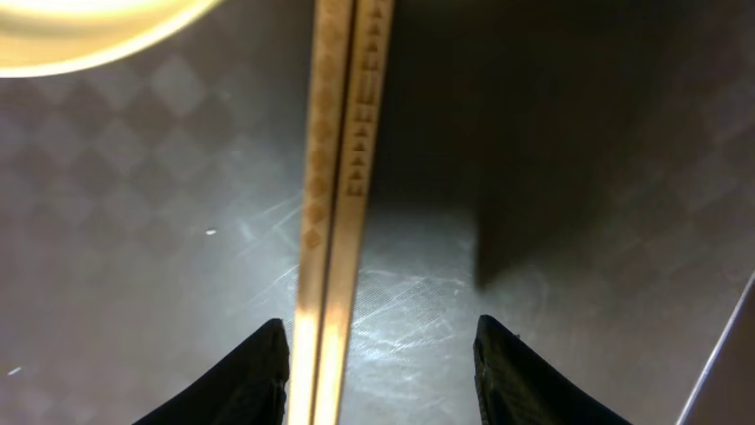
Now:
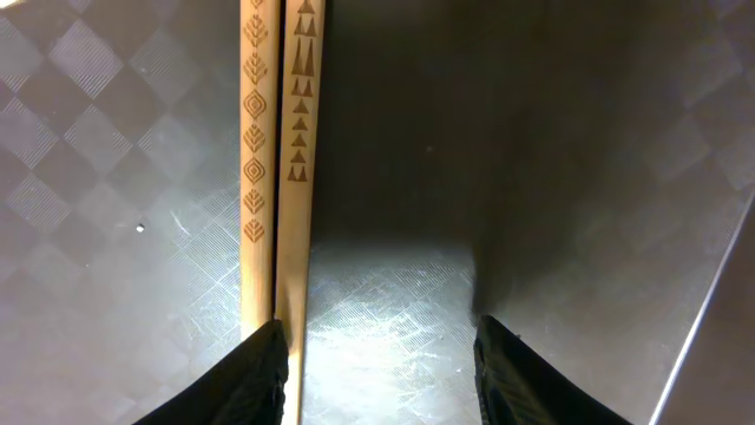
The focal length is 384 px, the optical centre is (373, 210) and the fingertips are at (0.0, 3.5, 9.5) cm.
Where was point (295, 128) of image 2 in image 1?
[355, 149]
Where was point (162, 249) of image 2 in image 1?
[229, 250]
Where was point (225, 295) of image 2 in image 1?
[281, 293]
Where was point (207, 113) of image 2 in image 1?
[277, 133]
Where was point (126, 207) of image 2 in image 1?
[201, 212]
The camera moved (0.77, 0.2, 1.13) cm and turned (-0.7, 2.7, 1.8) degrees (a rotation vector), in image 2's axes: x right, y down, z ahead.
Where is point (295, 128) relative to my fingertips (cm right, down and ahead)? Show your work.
Same point in image 1: (355, 149)
Lens distortion: small
With the camera's turn undone = (355, 149) rotated by (0.7, -2.7, -1.8) degrees = (335, 145)
Disparity in x = 335 - 295 = 40 px
Pixels from centre = 335 - 373 = -38 px
Depth = (focal length * move right - pixels from centre * move ahead) / disparity = (384 * 0.77 - (-38) * 1.13) / 40 = (295.68 - (-42.94)) / 40 = 338.62 / 40 = 8.5 cm
Right of the camera = (x - centre x) * depth / focal length = (295 - 373) * 8.5 / 384 = -1.7 cm
Down from the camera = (y - centre y) * depth / focal length = (128 - 210) * 8.5 / 384 = -1.8 cm
From the fingertips = (right, down, depth) - fingertips = (-1.7, -1.8, 8.5) - (0.0, 3.5, 9.5) = (-1.7, -5.3, -1.0) cm
If I closed now, would that point be between the fingertips? no
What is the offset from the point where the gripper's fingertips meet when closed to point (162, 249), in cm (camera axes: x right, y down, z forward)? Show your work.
Same point in image 1: (229, 250)
Lens distortion: small
With the camera's turn undone = (229, 250) rotated by (0.7, -2.7, -1.8) degrees = (209, 251)
Disparity in x = 209 - 162 = 47 px
Pixels from centre = 209 - 373 = -164 px
Depth = (focal length * move right - pixels from centre * move ahead) / disparity = (384 * 0.77 - (-164) * 1.13) / 47 = (295.68 - (-185.32)) / 47 = 481 / 47 = 10.2 cm
Right of the camera = (x - centre x) * depth / focal length = (162 - 373) * 10.2 / 384 = -5.6 cm
Down from the camera = (y - centre y) * depth / focal length = (249 - 210) * 10.2 / 384 = 1.0 cm
From the fingertips = (right, down, depth) - fingertips = (-5.6, 1.0, 10.2) - (0.0, 3.5, 9.5) = (-5.6, -2.5, 0.7) cm
If I closed now, would that point be between the fingertips? no
